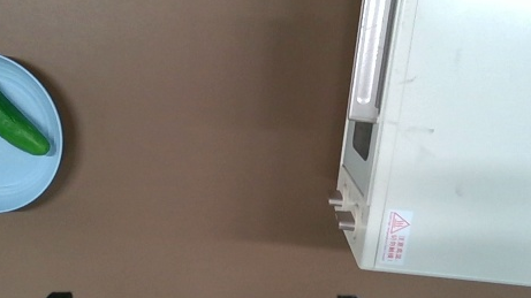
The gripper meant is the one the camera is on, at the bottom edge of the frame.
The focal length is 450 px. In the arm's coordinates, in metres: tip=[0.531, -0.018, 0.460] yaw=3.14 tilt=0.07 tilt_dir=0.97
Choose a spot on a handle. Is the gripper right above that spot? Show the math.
Handle: pixel (371, 39)
Where the gripper would land: (249, 118)
Error right in the image ~ 0.117 m
Error up in the image ~ 0.096 m
Image right, in the arm's axes = (cos(yaw), sin(yaw)) = (cos(3.14), sin(3.14)) = (-1.000, 0.002)
Image up, in the arm's axes = (-sin(yaw), cos(yaw)) = (-0.002, -1.000)
Move = error right * image right + error up * image up = 0.117 * (-1.000, 0.002) + 0.096 * (-0.002, -1.000) = (-0.117, -0.096) m
Goal = tip + move = (0.531, -0.018) + (-0.117, -0.096) = (0.414, -0.114) m
Length of the move = sqrt((-0.117)**2 + (-0.096)**2) = 0.151 m
Lined up (within 0.02 m)? 0.151 >= 0.02, so no
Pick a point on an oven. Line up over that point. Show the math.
Oven: pixel (490, 74)
Where the gripper would land: (249, 118)
Error right in the image ~ 0.215 m
Error up in the image ~ 0.064 m
Image right, in the arm's axes = (cos(yaw), sin(yaw)) = (cos(3.14), sin(3.14)) = (-1.000, 0.002)
Image up, in the arm's axes = (-sin(yaw), cos(yaw)) = (-0.002, -1.000)
Move = error right * image right + error up * image up = 0.215 * (-1.000, 0.002) + 0.064 * (-0.002, -1.000) = (-0.215, -0.064) m
Goal = tip + move = (0.531, -0.018) + (-0.215, -0.064) = (0.316, -0.082) m
Length of the move = sqrt((-0.215)**2 + (-0.064)**2) = 0.224 m
Lined up before the move (within 0.02 m)? 0.224 >= 0.02, so no
